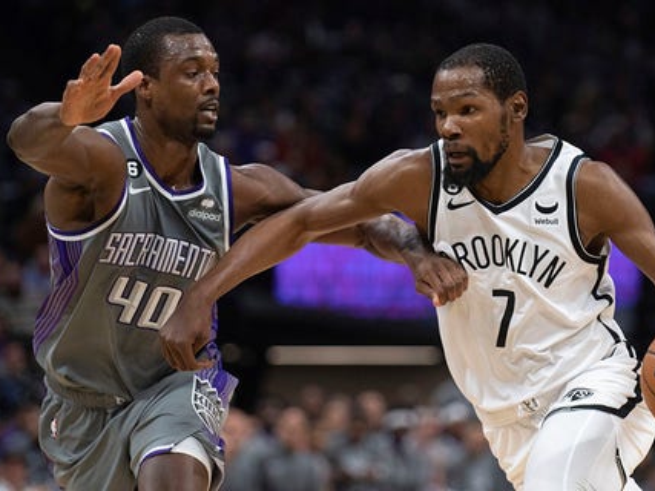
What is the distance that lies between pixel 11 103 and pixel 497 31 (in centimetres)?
1022

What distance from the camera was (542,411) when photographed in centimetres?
1054

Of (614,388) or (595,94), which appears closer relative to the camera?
(614,388)

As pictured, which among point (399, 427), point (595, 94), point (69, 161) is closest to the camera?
point (69, 161)

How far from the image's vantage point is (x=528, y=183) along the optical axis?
10639 millimetres

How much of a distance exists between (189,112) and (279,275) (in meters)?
21.8

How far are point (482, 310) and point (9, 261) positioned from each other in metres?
16.5

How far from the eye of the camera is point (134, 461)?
1001cm

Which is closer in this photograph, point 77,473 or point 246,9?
point 77,473

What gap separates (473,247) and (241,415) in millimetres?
14535

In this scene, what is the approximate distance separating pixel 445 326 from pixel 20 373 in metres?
13.6

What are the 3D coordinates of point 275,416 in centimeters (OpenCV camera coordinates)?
(-51, 168, 2813)

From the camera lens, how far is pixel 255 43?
38736 millimetres

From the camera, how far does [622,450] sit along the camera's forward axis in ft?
33.9

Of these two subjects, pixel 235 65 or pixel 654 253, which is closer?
pixel 654 253

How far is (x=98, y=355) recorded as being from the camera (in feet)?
34.4

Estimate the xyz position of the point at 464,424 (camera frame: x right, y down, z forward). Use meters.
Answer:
(1.32, 1.73, 27.63)

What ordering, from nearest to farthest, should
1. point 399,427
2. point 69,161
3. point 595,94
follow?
1. point 69,161
2. point 399,427
3. point 595,94

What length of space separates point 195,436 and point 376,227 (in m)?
1.84

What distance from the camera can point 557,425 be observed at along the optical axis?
394 inches

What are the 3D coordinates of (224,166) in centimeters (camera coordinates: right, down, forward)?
(-40, -31, 1106)

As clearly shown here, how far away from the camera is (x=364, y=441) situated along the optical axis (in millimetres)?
26795

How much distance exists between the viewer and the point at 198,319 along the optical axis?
1007 cm
